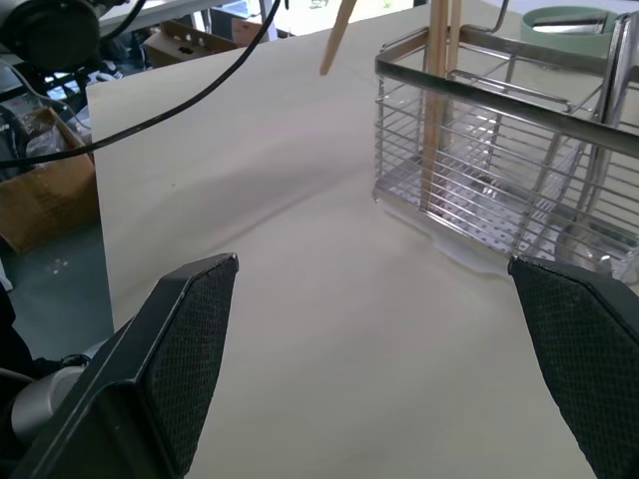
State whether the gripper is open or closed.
The gripper is open, with its two fingers spread apart.

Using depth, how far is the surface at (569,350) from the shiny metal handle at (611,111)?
24.2 centimeters

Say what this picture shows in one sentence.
A robot gripper's dark, textured fingers reach over a pale tabletop that has a metal wire basket of utensils on it.

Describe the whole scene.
Two black gripper fingers frame a pale table, with a shiny wire basket holding metal and wooden utensils at the upper right and a pale green item behind it. A black cable crosses the upper left. Beyond the table's edge, cardboard boxes and other equipment can be seen over a grey floor.

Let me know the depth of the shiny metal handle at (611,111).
24.6 centimeters

